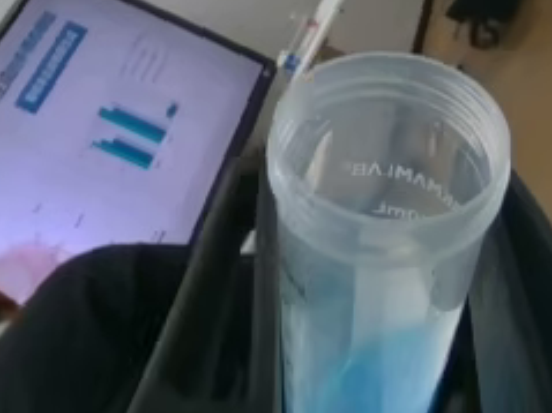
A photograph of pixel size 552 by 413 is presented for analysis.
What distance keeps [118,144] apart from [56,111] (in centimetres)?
28.3

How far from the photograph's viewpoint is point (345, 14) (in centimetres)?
434.2

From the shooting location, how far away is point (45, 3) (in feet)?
10.665

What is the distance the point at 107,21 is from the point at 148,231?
3.299 ft

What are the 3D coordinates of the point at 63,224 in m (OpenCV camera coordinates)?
(-0.805, 0.069, 2.865)

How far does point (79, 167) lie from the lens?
2981 millimetres

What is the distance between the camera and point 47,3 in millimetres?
3254

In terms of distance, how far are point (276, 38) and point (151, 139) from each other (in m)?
1.035

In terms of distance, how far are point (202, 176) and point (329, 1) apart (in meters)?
0.888

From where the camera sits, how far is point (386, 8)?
4.451 m

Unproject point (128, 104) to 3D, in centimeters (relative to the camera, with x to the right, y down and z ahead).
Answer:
(-61.7, -42.7, 315.0)

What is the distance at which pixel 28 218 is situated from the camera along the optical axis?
2.845m

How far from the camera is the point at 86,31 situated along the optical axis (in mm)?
3246

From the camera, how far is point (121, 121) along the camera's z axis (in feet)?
10.199

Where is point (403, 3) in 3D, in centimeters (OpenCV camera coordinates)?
(77.6, -123.8, 450.3)

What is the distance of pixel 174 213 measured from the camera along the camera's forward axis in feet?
9.844
